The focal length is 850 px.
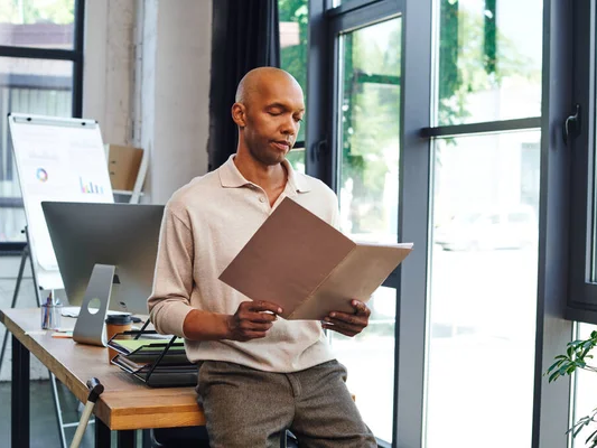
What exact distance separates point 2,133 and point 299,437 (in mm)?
4132

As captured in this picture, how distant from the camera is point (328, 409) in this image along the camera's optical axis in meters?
1.85

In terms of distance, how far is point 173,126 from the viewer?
5160 mm

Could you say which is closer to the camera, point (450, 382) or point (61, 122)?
point (450, 382)

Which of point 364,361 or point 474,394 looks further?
point 364,361

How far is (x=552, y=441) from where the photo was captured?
275 centimetres

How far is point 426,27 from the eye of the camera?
3.55 metres

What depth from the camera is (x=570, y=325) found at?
2.79 metres

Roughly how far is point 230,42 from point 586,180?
266 cm

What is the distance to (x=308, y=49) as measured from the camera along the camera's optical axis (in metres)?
4.16

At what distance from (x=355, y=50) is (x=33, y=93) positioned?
97.1 inches

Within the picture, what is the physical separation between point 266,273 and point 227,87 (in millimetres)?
3243

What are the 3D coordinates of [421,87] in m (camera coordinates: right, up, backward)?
(0.51, 0.57, -3.53)

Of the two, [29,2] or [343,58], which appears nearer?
[343,58]

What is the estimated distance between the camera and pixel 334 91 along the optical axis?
4164 mm

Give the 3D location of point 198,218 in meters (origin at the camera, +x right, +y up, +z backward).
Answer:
(-0.22, 0.01, -1.88)

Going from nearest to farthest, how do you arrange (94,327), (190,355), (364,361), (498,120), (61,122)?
(190,355)
(94,327)
(498,120)
(364,361)
(61,122)

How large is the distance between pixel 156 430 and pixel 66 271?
0.79m

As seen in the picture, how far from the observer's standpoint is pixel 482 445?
328 cm

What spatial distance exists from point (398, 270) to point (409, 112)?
2.15ft

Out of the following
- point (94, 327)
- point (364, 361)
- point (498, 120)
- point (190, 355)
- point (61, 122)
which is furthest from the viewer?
point (61, 122)

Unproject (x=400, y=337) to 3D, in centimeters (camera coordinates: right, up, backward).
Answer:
(42, -47, -350)

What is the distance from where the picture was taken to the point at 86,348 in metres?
2.56
